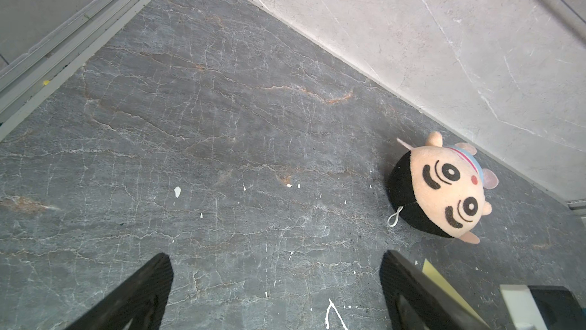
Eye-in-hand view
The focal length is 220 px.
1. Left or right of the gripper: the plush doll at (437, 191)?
right
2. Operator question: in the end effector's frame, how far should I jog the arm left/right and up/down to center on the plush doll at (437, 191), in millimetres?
204 millimetres right / 83 millimetres down
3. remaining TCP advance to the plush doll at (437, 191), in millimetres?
153 millimetres
